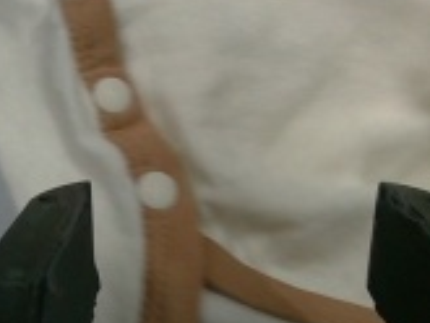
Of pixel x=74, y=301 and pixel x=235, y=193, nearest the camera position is pixel x=74, y=301.
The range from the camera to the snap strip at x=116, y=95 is 12.8 cm.
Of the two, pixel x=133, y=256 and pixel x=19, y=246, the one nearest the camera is pixel x=19, y=246.
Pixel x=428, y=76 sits 15.4 cm from the camera.
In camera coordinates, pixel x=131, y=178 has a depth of 11.9 cm.
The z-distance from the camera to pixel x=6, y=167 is 12.8 cm.
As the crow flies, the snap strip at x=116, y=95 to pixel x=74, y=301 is 6.0 cm.
